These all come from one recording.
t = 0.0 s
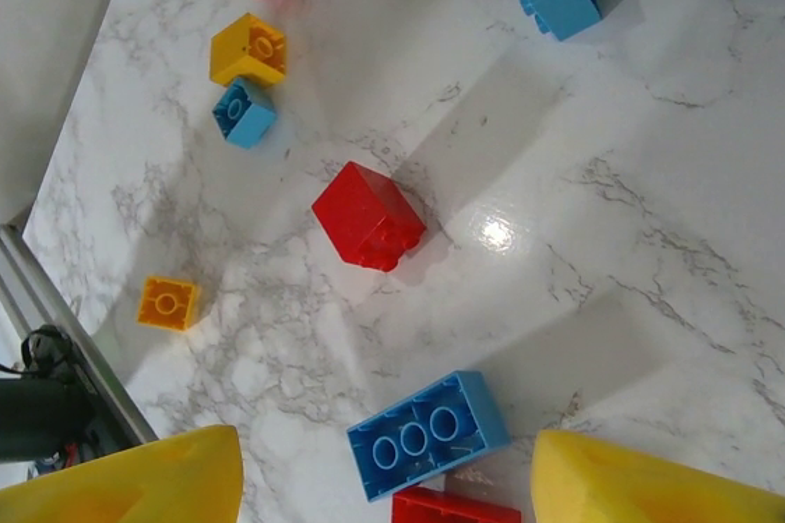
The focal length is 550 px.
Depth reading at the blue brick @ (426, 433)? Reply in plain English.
0.218m from the camera.
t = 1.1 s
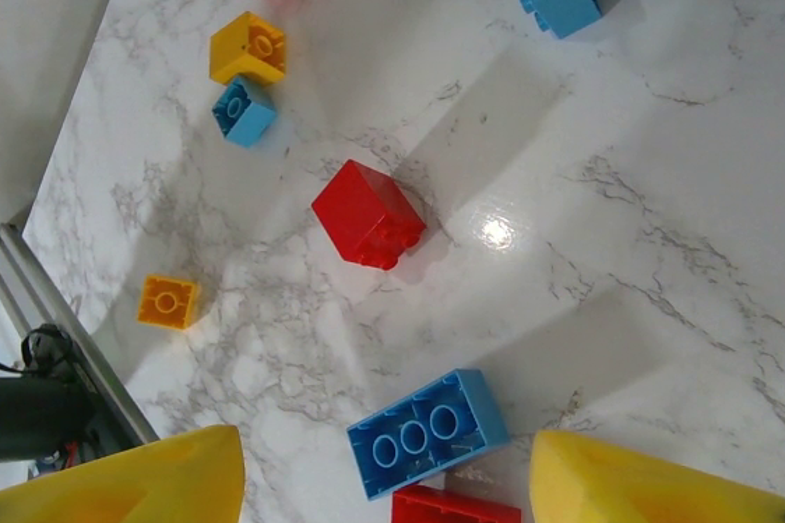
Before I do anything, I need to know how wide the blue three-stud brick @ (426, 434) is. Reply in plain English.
Just about 0.032m.
